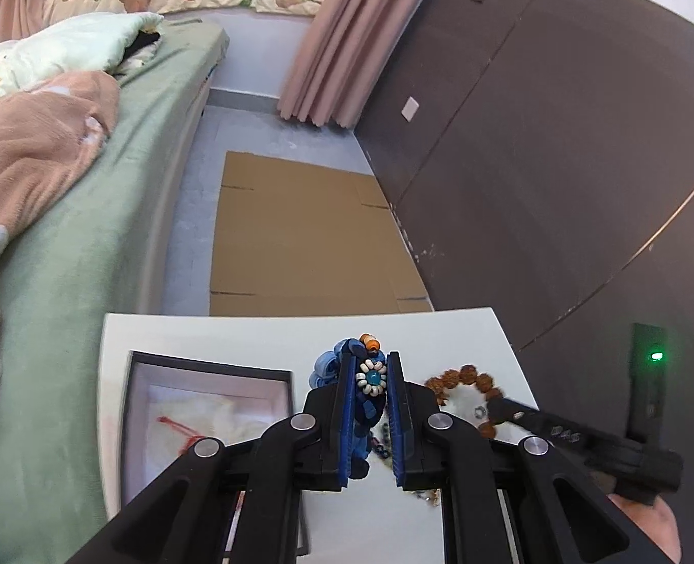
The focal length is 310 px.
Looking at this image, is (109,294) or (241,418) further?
(109,294)

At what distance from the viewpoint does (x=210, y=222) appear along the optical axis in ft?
2.963

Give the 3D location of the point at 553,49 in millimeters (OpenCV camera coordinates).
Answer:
(570, -668, 553)

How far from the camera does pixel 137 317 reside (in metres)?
0.221

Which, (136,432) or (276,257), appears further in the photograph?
(276,257)

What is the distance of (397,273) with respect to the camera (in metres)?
1.072

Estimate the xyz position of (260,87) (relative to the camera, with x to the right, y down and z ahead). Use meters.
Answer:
(-0.463, -1.005, 1.360)

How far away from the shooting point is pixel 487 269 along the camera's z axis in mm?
832

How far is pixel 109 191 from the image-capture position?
293 millimetres

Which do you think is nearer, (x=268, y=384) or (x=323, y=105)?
(x=268, y=384)

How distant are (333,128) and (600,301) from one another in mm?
1565

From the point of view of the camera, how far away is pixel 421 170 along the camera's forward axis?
1.118 meters

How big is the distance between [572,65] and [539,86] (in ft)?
0.419

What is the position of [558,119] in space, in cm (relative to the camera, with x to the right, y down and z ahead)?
(53.9, -42.6, 59.4)

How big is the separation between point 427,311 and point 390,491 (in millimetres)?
841

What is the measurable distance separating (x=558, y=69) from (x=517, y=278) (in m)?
0.616

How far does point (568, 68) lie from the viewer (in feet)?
1.733

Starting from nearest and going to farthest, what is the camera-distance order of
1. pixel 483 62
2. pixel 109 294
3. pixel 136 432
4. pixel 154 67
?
1. pixel 136 432
2. pixel 109 294
3. pixel 154 67
4. pixel 483 62

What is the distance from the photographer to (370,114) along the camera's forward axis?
4.893 feet

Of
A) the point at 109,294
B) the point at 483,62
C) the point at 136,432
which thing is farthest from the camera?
the point at 483,62

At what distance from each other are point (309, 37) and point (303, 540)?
61.57 inches

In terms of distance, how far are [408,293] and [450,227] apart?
25.9 cm

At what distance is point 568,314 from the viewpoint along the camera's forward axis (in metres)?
0.595
